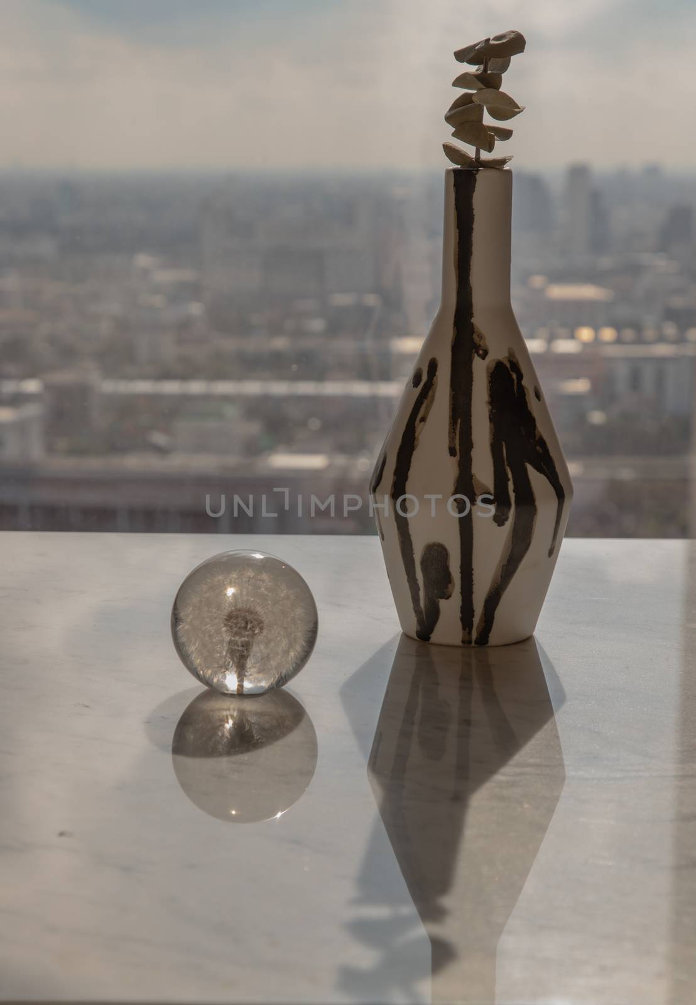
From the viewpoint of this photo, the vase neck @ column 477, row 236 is nine hundred sixty-one millimetres away.
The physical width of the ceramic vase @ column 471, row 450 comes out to one hundred three millimetres.
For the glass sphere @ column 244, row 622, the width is seventy-nine millimetres.
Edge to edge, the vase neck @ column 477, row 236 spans thirty-nine millimetres.
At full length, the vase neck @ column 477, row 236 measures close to eighty-three millimetres.
